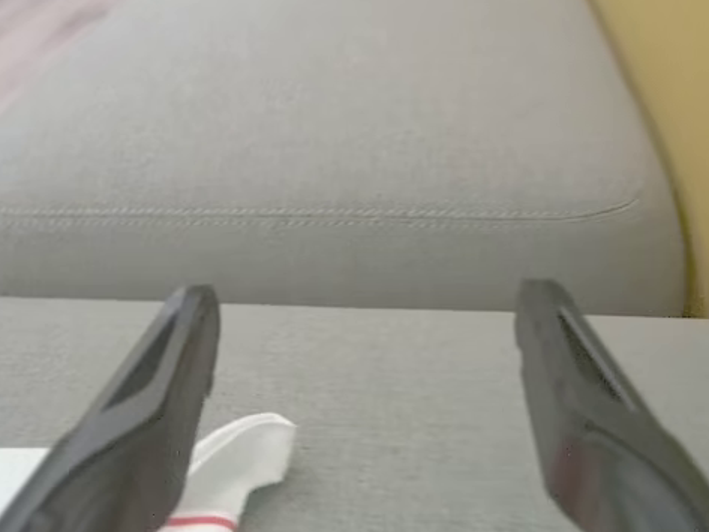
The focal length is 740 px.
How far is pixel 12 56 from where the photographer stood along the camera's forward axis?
5.614 ft

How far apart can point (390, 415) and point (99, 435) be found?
0.218m

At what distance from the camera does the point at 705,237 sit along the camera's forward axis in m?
0.496

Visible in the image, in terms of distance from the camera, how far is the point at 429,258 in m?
0.482

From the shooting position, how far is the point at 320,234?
0.489m

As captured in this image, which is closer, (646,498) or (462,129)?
(646,498)

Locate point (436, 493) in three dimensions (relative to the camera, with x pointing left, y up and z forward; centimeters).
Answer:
(-2.8, -7.8, 25.5)

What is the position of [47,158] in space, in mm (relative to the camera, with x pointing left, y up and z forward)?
(225, 79, 540)

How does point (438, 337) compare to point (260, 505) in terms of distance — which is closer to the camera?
point (260, 505)

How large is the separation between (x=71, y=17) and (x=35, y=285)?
1652 millimetres

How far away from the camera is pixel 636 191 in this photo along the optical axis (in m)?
0.496

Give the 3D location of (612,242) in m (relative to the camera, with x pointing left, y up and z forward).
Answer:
(-0.169, 0.016, 0.482)

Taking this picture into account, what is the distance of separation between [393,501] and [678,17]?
0.464 metres

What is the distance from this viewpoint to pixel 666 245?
1.633ft

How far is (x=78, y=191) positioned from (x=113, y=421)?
47.1cm

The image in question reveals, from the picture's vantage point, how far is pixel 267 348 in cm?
33.5

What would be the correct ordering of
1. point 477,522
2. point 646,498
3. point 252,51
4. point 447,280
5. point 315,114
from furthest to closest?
point 252,51
point 315,114
point 447,280
point 477,522
point 646,498

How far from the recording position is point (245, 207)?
0.497m

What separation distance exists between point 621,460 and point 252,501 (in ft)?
0.654

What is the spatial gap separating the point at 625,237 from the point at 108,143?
0.372 metres

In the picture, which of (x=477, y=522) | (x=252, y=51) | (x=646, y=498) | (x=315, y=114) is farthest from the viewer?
(x=252, y=51)

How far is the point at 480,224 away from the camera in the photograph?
47.9cm

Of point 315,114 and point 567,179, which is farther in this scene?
point 315,114
